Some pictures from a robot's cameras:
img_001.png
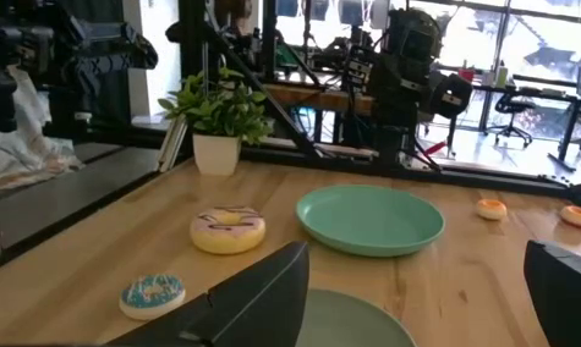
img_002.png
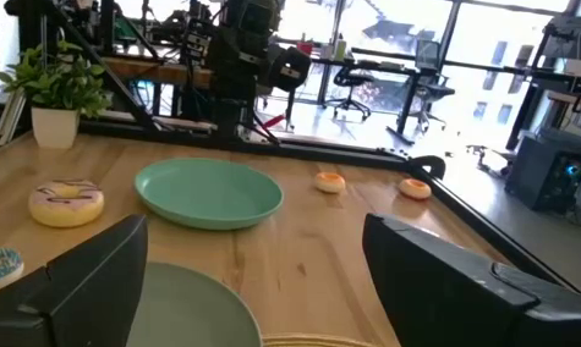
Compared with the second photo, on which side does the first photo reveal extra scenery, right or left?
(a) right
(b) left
b
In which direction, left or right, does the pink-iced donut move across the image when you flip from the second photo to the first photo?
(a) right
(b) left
a
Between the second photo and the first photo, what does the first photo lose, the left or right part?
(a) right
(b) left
a
